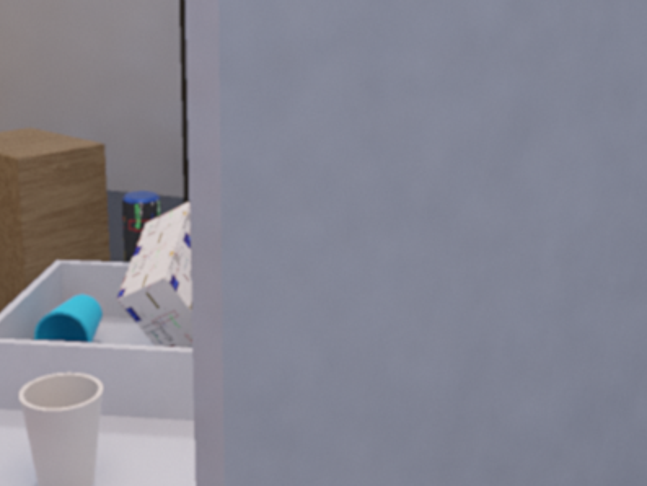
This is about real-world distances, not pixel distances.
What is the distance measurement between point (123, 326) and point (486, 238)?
0.674 meters

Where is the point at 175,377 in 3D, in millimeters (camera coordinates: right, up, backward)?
(-148, -134, -895)

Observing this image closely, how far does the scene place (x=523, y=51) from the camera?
21.67 inches

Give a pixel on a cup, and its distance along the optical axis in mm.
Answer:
(62,431), 746 mm

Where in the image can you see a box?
(162, 281)

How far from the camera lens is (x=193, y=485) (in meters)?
0.798

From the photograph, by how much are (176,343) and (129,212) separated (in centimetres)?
32.0

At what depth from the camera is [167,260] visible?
0.944 meters

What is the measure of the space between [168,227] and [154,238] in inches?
0.83

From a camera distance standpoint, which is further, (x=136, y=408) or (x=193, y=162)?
(x=136, y=408)

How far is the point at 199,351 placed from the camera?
1.335 ft

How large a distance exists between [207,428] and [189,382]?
1.608 ft

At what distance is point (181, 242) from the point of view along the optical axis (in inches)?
38.56

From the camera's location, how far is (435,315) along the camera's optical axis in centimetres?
53.2

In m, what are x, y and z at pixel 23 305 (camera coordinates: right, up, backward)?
(-0.344, -0.073, -1.013)

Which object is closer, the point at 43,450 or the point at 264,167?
the point at 264,167

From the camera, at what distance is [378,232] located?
47.0 centimetres

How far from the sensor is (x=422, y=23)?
463 mm
